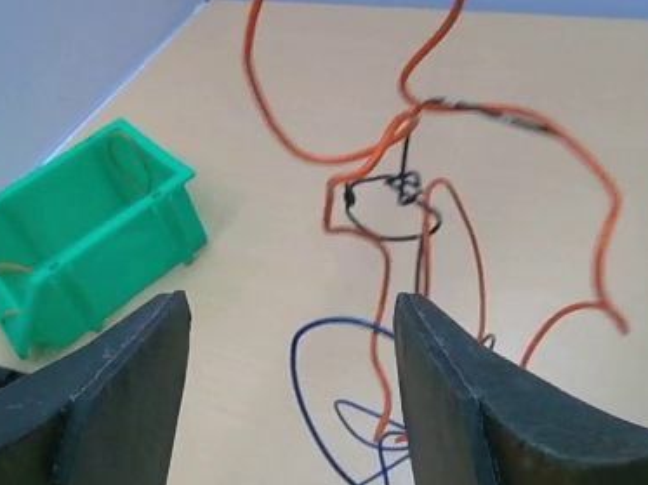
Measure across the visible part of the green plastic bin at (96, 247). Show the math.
Actual size ≈ 13.3 cm
Edge pixels: (42, 167), (127, 300)
Size in pixels = √((127 - 42)² + (300 - 167)²) = 158 px
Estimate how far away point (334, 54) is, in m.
0.737
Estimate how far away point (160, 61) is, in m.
0.803
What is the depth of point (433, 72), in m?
0.681
